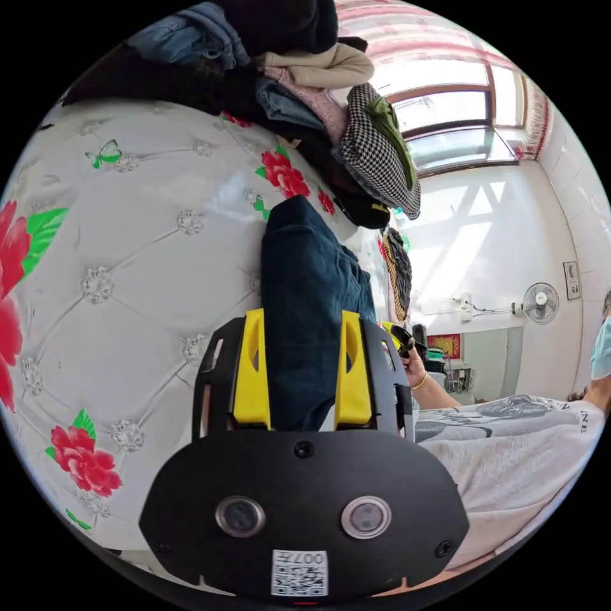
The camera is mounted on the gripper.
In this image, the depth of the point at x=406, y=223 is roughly 79 in.
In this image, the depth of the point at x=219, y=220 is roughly 8 in.
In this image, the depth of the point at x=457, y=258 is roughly 65 in.
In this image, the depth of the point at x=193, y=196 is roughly 7 in.
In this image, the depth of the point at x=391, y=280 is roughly 39 in.
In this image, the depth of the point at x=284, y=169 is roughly 13 in.
